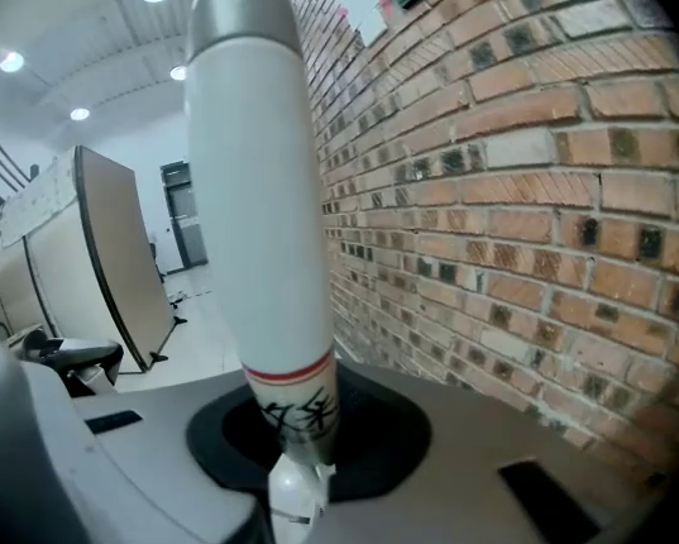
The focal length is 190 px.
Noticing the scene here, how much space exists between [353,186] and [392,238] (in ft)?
0.77

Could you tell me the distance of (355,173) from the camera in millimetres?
585

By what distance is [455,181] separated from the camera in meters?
0.33

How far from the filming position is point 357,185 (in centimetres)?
60.1

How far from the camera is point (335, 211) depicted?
78.2cm

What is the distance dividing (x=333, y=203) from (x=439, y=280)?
1.748 feet

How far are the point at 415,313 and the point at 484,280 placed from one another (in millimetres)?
233

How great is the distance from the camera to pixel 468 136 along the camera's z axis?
0.876 feet

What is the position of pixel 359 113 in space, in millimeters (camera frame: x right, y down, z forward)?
(73, -464, 463)

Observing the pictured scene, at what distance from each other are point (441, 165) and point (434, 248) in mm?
182

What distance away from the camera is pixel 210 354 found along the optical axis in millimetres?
1220

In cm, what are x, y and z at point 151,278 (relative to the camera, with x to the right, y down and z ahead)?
(-180.6, 9.4, 133.2)

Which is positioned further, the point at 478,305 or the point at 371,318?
the point at 371,318

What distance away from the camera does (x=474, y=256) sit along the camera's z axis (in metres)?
0.34

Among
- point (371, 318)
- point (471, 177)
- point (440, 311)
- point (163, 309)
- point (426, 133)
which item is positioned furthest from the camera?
point (163, 309)

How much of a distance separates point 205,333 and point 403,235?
188.1 cm

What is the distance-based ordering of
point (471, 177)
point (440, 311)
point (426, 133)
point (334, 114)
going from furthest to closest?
point (334, 114)
point (440, 311)
point (426, 133)
point (471, 177)

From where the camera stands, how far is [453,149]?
0.998 feet

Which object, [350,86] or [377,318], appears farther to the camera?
[377,318]

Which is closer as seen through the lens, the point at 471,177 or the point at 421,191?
the point at 471,177

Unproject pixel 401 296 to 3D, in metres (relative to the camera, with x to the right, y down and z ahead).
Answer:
(0.188, 0.075, 0.573)

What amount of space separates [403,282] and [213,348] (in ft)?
5.04

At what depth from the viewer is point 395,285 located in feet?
1.92
